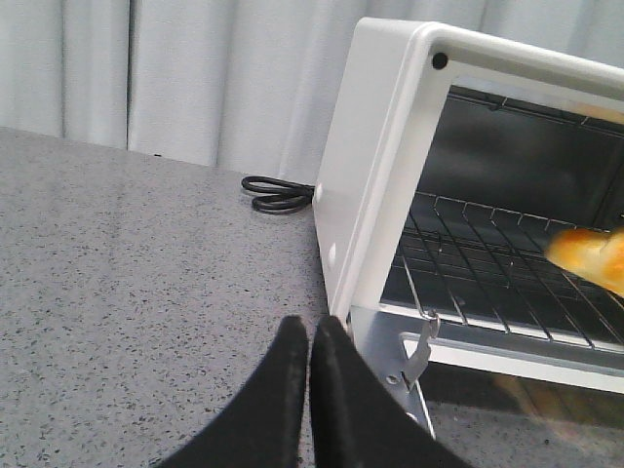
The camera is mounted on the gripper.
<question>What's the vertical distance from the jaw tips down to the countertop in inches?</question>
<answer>The tips are 4.9 inches up.</answer>
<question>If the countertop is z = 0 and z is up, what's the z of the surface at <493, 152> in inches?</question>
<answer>It's 4.2 inches up.</answer>
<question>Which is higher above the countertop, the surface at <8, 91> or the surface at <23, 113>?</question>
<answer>It's the surface at <8, 91>.</answer>
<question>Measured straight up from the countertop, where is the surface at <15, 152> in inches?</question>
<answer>It's 0.0 inches up.</answer>
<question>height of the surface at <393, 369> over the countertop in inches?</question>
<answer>Its height is 1.5 inches.</answer>
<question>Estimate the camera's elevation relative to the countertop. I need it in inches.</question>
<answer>It's 7.8 inches up.</answer>
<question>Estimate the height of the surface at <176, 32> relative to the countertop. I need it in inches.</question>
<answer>It's 5.7 inches up.</answer>
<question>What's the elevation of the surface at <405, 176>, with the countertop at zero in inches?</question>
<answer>Its height is 5.1 inches.</answer>
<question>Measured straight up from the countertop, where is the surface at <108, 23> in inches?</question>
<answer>It's 5.6 inches up.</answer>
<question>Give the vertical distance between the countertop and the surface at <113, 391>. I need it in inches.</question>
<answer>Its height is 0.0 inches.</answer>
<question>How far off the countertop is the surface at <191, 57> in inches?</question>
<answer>It's 4.8 inches up.</answer>
